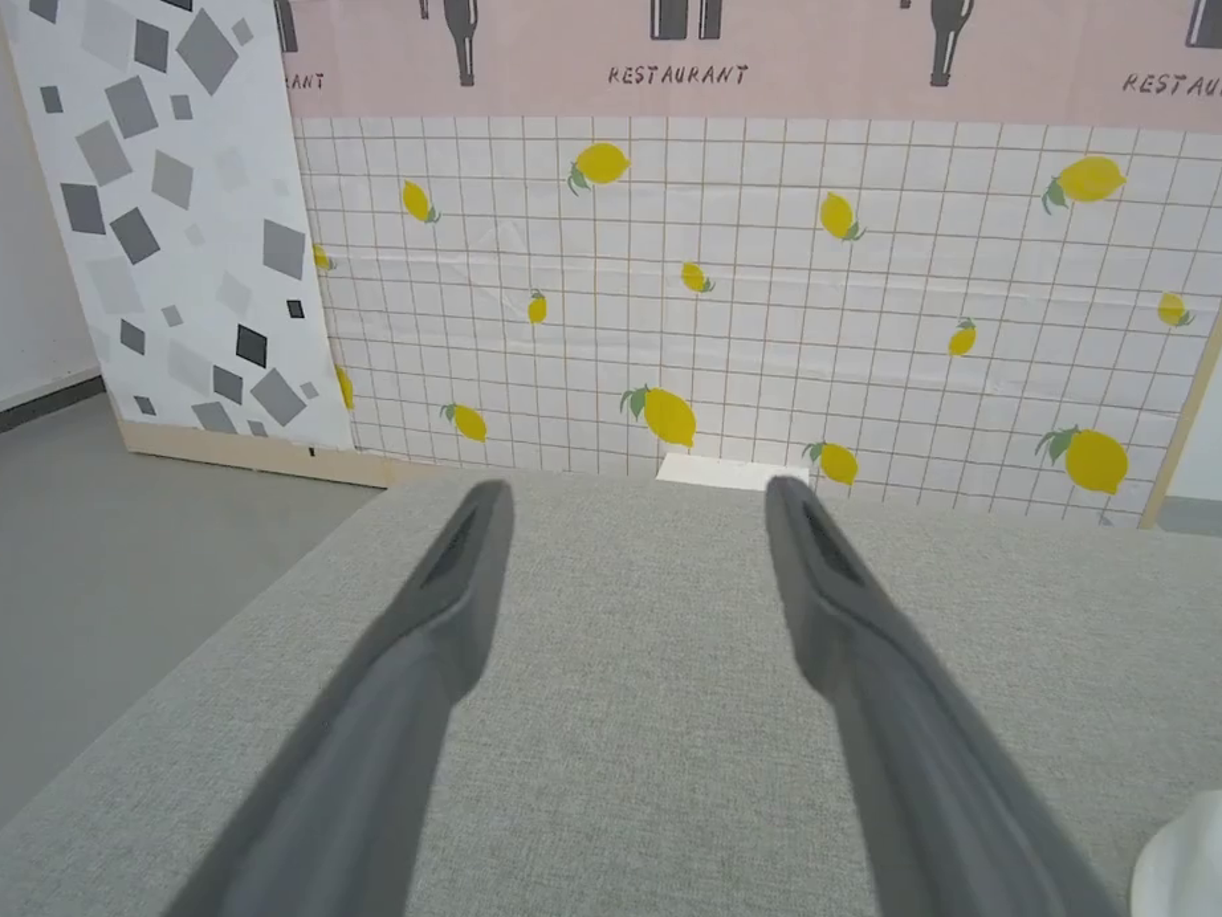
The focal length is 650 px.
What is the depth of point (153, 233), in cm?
107.0
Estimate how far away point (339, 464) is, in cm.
119.5
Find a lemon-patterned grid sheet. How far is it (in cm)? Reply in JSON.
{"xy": [886, 302], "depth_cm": 85.3}
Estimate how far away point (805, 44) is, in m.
0.753
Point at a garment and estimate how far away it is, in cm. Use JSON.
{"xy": [1221, 899], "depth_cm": 19.4}
